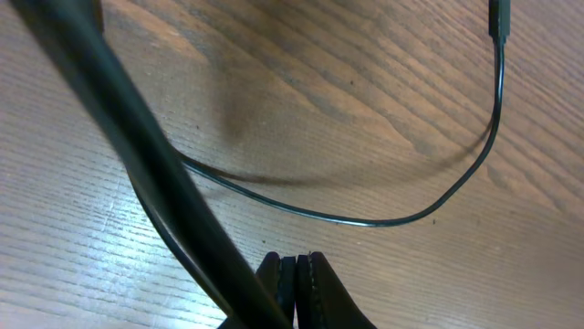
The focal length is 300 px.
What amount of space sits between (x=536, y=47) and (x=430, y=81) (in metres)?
0.105

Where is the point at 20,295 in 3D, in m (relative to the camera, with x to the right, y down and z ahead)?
(-0.166, 0.079, 0.178)

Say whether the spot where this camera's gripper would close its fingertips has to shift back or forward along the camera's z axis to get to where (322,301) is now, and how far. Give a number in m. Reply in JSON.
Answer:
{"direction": "back", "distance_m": 0.031}

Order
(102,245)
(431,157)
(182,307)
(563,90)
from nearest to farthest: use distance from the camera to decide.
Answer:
(102,245) → (182,307) → (431,157) → (563,90)

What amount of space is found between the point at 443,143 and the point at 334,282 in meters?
0.202

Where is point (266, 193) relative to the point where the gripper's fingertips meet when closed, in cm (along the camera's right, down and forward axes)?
(-1.8, -1.4, 11.0)

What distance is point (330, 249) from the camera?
228 millimetres

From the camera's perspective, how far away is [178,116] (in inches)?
7.15

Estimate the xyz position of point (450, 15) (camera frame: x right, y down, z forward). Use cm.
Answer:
(11.5, -11.0, 21.7)

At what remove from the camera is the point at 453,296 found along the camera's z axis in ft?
0.890

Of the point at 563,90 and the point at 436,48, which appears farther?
the point at 563,90

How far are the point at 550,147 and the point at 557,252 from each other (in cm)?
11.4

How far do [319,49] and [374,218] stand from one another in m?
0.132

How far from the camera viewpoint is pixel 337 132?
0.692ft

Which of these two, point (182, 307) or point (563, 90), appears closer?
point (182, 307)

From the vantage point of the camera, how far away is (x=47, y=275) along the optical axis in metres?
0.179

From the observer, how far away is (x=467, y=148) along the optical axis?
0.243 m

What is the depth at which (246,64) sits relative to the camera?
186mm

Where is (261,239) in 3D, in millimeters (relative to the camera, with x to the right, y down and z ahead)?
(-24, 53, 211)

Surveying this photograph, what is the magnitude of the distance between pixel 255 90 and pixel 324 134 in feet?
0.183

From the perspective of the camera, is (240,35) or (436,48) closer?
(240,35)

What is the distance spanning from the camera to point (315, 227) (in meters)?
0.221

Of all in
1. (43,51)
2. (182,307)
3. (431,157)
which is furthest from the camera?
(431,157)

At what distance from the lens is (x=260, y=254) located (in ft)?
0.700

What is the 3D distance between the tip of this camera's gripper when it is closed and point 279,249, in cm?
12.5

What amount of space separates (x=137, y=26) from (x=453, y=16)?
0.215 m

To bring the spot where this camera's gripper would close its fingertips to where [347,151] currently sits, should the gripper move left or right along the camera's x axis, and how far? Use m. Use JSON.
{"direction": "right", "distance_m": 0.039}
